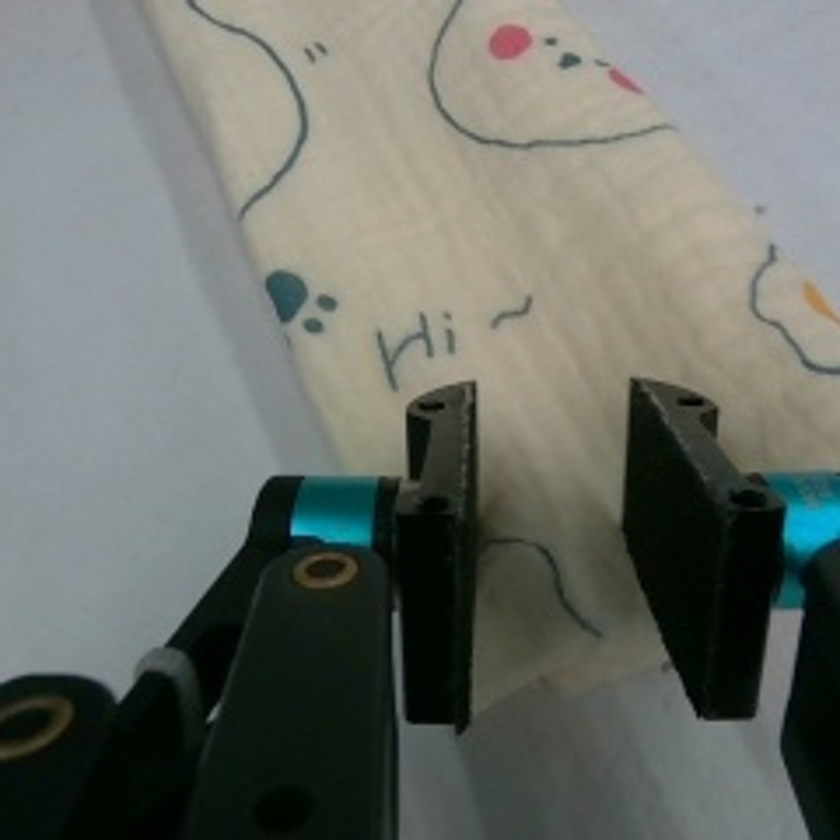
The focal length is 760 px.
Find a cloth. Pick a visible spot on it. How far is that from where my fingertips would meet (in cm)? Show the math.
Where the fingertips would meet: pixel (535, 463), depth: about 11.2 cm
Cloth: pixel (498, 236), depth: about 13.6 cm
Ahead = object depth - fingertip depth = 13.6 - 11.2 = 2.4 cm
Right of the fingertips: about -0.5 cm
Down from the fingertips: about -3.9 cm
Straight-line distance = sqrt(ahead^2 + right^2 + down^2) = sqrt(2.4^2 + (-0.5)^2 + (-3.9)^2) = 4.6 cm
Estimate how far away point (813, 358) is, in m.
0.102
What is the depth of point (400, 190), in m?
0.151
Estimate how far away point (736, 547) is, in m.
0.068
